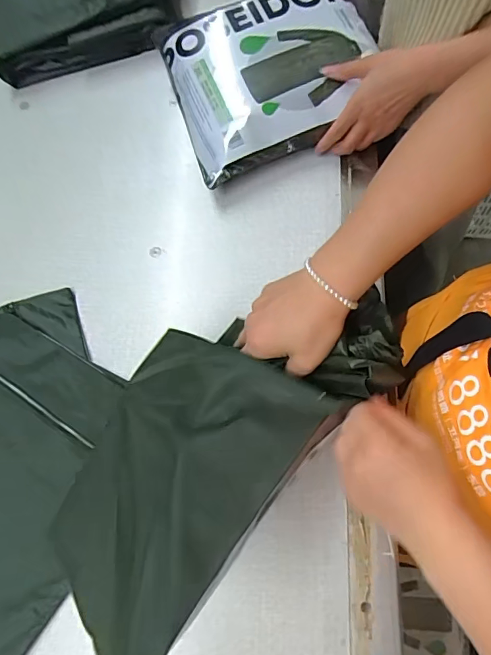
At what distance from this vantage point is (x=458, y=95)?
0.285 meters

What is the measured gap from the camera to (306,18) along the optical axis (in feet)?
1.886

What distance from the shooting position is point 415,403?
41.6 centimetres

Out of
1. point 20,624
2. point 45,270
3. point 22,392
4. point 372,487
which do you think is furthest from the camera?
point 45,270

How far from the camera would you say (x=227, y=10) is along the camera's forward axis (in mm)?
587

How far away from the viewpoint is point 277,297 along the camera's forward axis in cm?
36.2

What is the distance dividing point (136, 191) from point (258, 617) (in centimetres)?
52.9

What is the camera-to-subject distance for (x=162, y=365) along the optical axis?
16.13 inches

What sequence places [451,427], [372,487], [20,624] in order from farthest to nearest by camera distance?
[20,624] → [451,427] → [372,487]

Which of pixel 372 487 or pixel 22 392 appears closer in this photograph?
pixel 372 487

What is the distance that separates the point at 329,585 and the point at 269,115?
1.748 ft

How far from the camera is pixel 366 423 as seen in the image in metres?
0.313

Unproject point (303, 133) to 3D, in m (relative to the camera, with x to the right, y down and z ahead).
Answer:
(0.076, -0.243, 0.552)

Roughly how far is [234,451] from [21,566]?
12.14 inches

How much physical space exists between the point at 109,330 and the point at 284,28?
44.3 centimetres

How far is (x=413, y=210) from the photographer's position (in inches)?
12.10

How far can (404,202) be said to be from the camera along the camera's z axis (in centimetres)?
30.6

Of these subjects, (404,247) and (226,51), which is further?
(226,51)

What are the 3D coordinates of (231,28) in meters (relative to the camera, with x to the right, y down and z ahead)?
(-0.014, -0.382, 0.580)

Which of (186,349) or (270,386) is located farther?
(186,349)

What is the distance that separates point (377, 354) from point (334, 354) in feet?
0.117

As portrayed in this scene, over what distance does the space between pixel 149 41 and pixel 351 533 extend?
720 mm

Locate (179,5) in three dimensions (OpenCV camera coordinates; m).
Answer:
(-0.096, -0.493, 0.705)
